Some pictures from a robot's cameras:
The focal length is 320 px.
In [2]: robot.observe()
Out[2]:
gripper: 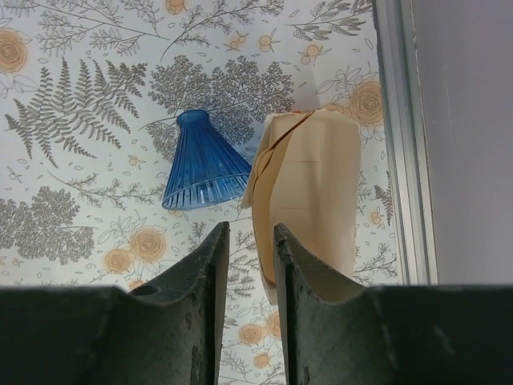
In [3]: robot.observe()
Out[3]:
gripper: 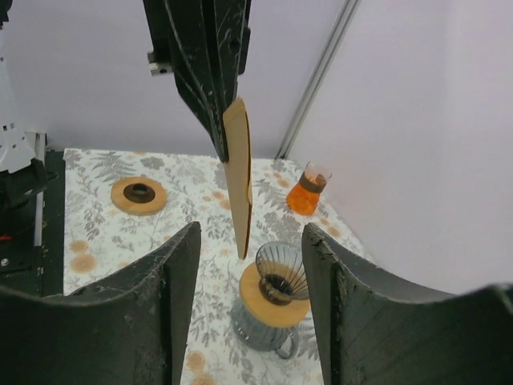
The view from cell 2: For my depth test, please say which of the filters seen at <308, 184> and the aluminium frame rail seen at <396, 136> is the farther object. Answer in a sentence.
It would be the aluminium frame rail.
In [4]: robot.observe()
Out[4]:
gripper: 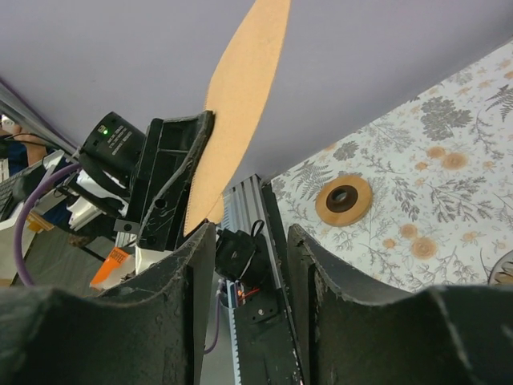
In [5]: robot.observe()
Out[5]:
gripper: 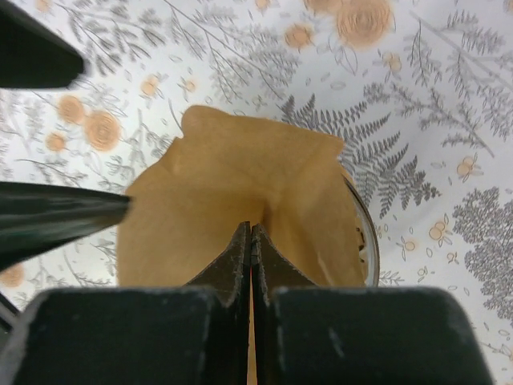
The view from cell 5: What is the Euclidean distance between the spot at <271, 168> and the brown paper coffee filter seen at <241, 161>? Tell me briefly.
Best guess: 0.013 meters.
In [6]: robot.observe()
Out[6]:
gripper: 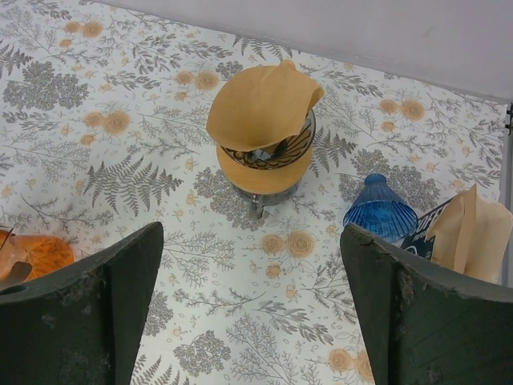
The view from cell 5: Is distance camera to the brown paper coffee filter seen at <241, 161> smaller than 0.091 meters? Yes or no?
No.
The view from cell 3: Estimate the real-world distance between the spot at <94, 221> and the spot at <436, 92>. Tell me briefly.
roughly 0.778 meters
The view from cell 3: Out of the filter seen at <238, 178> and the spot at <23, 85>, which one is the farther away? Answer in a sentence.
I think the spot at <23, 85>.
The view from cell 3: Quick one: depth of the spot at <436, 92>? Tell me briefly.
Roughly 0.690 meters from the viewpoint.
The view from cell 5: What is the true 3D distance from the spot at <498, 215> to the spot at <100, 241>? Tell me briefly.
0.380 meters
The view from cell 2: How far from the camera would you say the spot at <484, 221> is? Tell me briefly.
Approximately 0.294 meters.
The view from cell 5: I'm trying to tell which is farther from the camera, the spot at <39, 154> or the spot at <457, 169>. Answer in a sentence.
That would be the spot at <39, 154>.
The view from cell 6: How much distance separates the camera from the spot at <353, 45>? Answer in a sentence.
I'd say 0.543 meters.
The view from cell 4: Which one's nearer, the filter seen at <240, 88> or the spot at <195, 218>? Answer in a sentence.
That's the filter seen at <240, 88>.
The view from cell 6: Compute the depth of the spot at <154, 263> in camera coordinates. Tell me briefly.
0.140 meters from the camera.
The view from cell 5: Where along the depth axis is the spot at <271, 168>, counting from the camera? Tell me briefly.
0.130 meters from the camera.
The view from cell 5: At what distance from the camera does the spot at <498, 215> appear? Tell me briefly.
0.267 meters, roughly.
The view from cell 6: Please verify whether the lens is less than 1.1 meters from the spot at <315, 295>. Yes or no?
Yes.
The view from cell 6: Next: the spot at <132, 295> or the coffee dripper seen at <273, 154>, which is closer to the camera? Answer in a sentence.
The spot at <132, 295> is nearer the lens.
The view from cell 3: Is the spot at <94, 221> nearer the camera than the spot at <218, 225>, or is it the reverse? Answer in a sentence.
The spot at <94, 221> is closest.
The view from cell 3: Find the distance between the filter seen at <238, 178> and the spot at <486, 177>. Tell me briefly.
~0.608 meters
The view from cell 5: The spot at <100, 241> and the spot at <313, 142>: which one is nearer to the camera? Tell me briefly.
The spot at <313, 142>, it seems.
